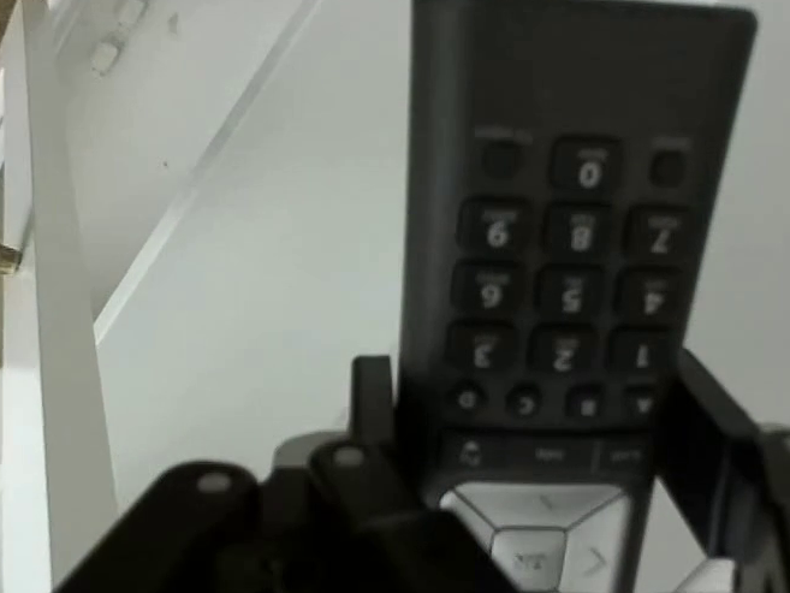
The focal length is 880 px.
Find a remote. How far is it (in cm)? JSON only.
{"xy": [576, 90], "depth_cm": 12.1}
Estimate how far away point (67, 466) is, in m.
0.347
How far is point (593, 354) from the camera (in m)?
0.136
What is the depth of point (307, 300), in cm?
65.0
